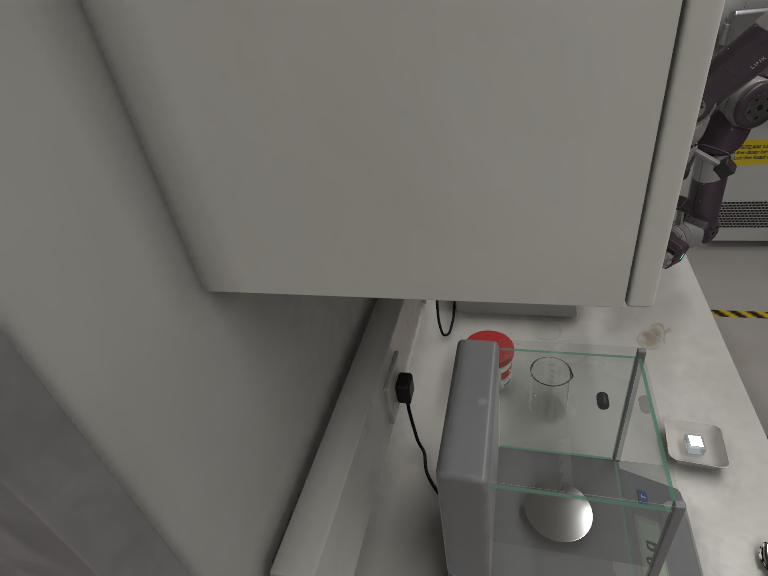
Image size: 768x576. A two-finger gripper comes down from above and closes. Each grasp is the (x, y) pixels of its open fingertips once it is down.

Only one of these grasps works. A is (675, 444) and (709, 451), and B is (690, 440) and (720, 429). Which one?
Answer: A

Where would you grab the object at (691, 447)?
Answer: [[676, 446], [709, 450]]

